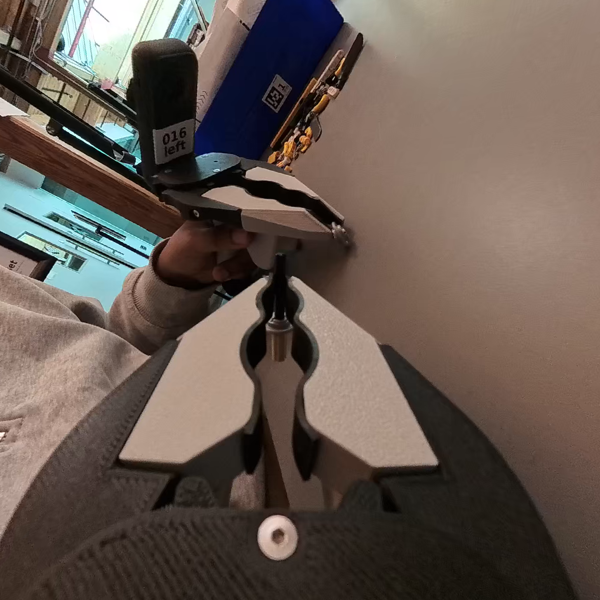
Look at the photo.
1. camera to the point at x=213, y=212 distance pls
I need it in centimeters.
23.4
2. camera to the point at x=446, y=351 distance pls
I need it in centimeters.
13.7
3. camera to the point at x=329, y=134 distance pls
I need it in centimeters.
34.6
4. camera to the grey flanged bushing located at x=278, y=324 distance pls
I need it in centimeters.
13.7
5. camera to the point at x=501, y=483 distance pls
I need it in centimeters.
6.3
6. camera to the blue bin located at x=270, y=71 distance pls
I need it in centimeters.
48.9
